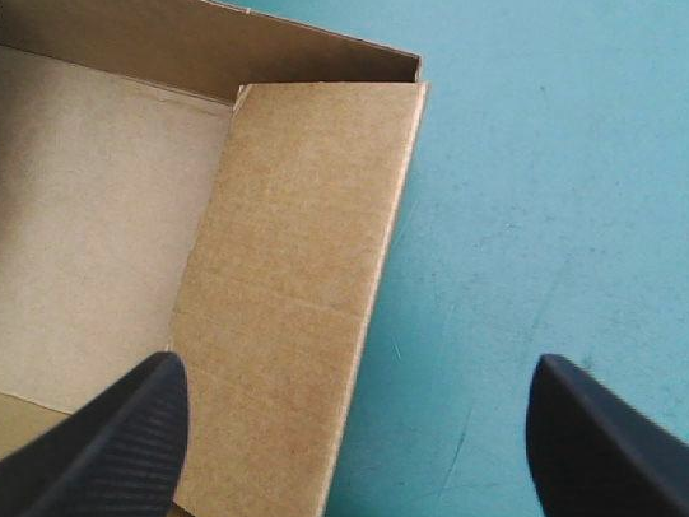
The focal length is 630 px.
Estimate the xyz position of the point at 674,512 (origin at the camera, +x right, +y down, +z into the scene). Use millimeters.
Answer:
(37, 29, 73)

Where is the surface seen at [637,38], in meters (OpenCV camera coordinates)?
(0.158, -0.119, 0.337)

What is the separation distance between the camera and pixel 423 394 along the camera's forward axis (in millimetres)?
324

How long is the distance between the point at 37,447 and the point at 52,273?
0.879 feet

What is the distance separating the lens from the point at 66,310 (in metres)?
0.328

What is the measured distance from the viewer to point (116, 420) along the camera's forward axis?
0.093m

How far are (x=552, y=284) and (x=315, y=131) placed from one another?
156 mm

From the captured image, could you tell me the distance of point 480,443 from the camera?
0.320 meters

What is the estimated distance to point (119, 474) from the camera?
9.3 centimetres

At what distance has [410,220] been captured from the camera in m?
0.333

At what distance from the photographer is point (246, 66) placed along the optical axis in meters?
0.283

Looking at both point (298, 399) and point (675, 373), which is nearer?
point (298, 399)

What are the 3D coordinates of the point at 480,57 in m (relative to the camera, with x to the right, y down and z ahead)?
(0.074, -0.110, 0.340)

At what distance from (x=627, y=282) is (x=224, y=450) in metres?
0.218

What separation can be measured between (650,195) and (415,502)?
198 mm

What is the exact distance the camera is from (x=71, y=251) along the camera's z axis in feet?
1.085

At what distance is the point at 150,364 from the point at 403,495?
0.238m

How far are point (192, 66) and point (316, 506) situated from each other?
0.206m

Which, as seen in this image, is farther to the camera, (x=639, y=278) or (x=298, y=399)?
(x=639, y=278)

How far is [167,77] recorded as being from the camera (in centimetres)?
32.3

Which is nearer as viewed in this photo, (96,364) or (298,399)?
(298,399)
